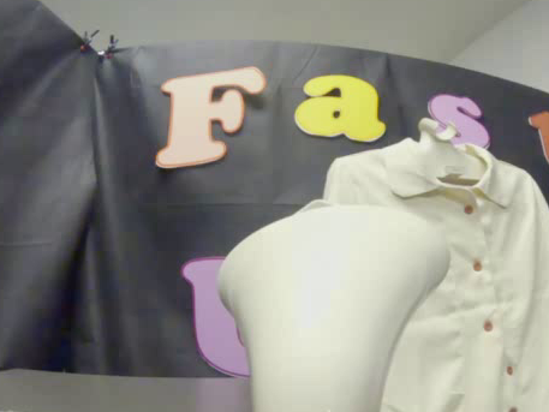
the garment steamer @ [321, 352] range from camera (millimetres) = 103
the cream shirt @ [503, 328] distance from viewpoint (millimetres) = 465
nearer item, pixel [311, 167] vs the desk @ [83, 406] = desk @ [83, 406]
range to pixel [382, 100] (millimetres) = 1042
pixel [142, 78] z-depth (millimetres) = 975
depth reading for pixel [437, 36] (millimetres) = 2286
